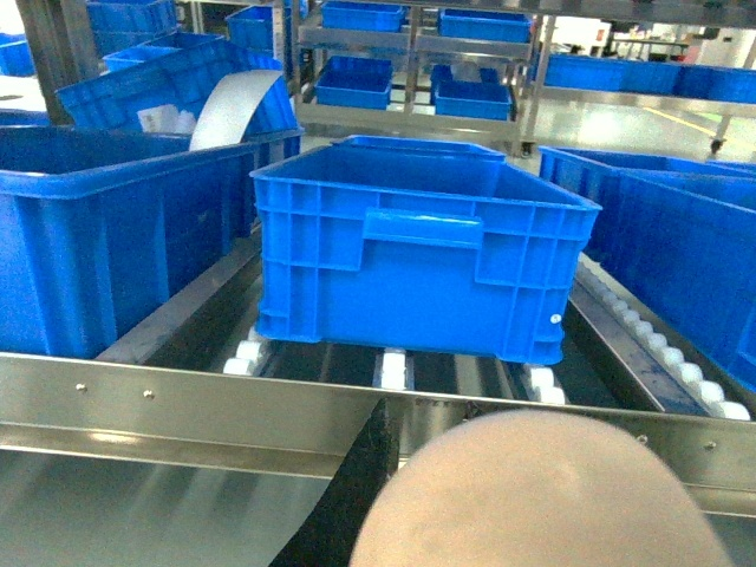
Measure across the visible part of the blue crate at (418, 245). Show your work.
True size ≈ 29.1 cm
Edges: (263, 232), (577, 260)
Size in pixels = √((577 − 263)² + (260 − 232)²) = 315 px
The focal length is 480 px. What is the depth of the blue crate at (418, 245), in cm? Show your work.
Depth = focal length × true size ÷ size in pixels = 480 × 29.1 ÷ 315 = 44.3 cm
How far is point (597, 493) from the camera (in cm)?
7.1
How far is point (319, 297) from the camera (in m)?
0.465
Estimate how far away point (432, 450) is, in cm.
8.3
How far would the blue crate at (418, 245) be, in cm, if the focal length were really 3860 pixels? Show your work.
Depth = focal length × true size ÷ size in pixels = 3860 × 29.1 ÷ 315 = 356.6 cm
